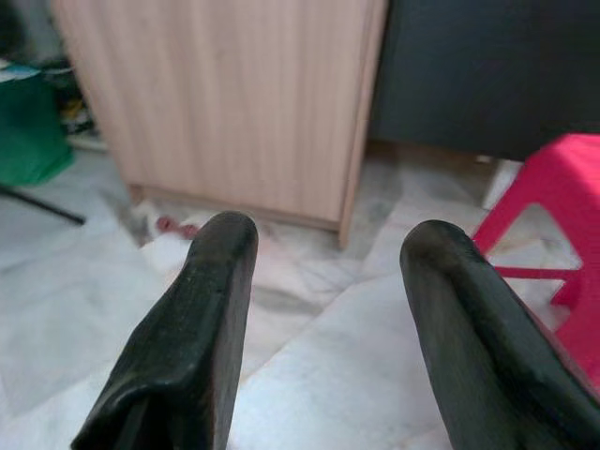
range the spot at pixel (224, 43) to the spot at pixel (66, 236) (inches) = 24.3
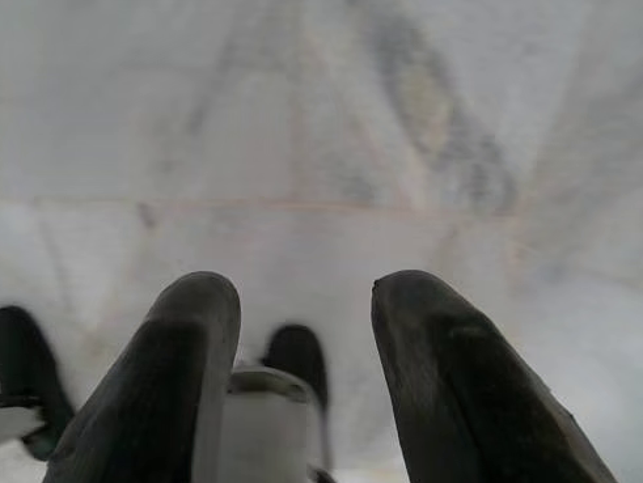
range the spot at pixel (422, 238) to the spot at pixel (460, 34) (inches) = 9.4
